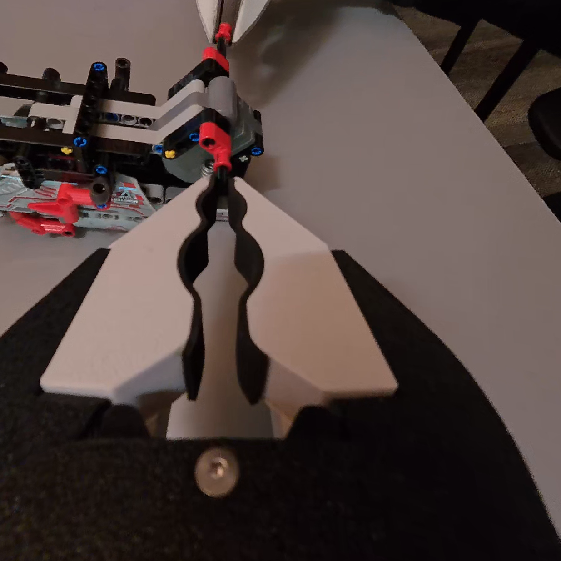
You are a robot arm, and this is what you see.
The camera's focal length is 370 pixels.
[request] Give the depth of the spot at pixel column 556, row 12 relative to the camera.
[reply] 285 millimeters.
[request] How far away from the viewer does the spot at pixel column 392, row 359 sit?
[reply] 77 millimeters.
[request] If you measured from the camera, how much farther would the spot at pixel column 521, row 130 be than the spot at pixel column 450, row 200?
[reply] 1047 millimeters.
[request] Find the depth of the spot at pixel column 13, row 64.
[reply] 243 millimeters.
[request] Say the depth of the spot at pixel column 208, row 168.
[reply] 151 millimeters.
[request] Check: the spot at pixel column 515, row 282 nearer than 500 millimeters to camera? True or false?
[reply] True.
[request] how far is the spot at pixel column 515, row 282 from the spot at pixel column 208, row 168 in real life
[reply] 173 millimeters.
